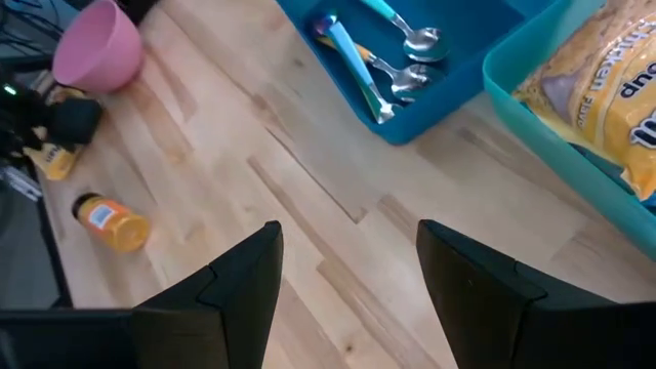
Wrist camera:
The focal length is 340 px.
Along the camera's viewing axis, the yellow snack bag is 19.5 cm out.
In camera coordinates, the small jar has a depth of 39.8 cm.
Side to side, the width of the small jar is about 4.4 cm.
